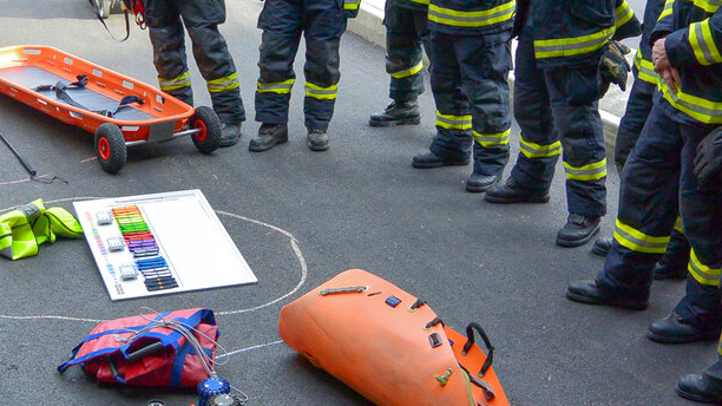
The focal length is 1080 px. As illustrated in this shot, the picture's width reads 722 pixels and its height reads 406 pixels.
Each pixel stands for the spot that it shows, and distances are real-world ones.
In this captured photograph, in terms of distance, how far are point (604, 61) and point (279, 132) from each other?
2.65 meters

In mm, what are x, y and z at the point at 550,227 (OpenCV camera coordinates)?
(1104, 139, 6377)

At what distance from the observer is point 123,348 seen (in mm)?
4405

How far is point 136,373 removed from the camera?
14.4 ft

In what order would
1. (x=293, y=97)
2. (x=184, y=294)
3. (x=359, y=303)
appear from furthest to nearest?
(x=293, y=97) > (x=184, y=294) > (x=359, y=303)

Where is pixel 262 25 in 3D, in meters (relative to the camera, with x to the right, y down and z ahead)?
(-0.68, -1.22, 7.38)

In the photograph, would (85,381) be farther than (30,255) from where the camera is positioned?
No

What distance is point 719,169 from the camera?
14.6ft

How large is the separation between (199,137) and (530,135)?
2302 mm

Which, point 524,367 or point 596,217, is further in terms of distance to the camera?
point 596,217

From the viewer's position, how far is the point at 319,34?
24.1 ft

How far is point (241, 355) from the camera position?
479 cm

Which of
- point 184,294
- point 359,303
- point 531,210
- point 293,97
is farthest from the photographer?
point 293,97

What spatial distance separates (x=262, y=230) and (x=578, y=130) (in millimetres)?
1859

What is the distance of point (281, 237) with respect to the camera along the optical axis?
6100 millimetres

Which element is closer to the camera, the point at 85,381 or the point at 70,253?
the point at 85,381

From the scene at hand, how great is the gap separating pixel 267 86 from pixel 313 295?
3.13m

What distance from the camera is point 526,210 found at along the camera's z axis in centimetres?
661

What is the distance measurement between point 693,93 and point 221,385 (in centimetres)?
234

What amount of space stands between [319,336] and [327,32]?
131 inches

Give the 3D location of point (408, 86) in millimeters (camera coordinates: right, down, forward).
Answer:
(357, -871, 8077)

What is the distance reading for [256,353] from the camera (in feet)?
15.8

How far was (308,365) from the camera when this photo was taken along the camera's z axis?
4.74 m
